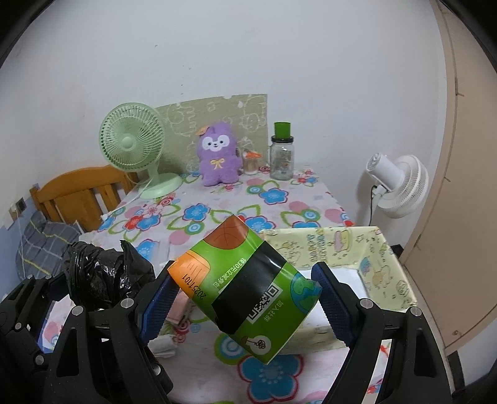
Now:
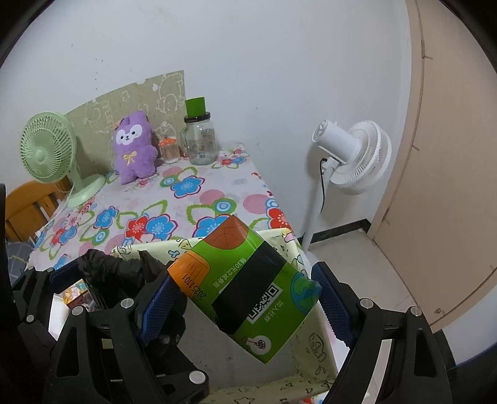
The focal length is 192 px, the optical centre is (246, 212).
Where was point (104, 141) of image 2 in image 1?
[183, 144]
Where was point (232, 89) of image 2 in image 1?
[306, 117]
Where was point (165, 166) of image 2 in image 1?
[245, 176]
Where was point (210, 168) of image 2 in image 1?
[289, 184]
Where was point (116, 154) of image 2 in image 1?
[201, 158]
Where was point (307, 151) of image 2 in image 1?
[359, 179]
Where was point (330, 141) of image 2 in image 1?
[381, 171]
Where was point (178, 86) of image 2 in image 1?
[261, 107]
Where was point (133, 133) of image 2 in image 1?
[221, 142]
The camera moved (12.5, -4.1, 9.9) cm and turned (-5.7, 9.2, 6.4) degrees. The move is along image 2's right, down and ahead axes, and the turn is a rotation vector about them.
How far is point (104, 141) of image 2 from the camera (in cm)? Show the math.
In image 1: (183, 144)
Lens distortion: too large to triangulate
Depth ~ 50.3 cm
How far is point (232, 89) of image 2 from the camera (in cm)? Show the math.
In image 1: (306, 117)
Lens distortion: too large to triangulate
Depth ~ 52.4 cm
